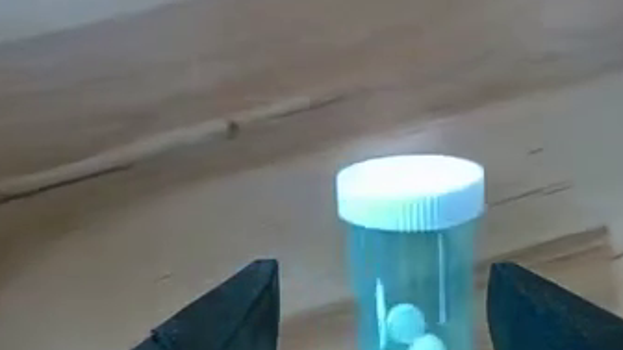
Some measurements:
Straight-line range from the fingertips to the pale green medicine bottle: 0.7 inches.
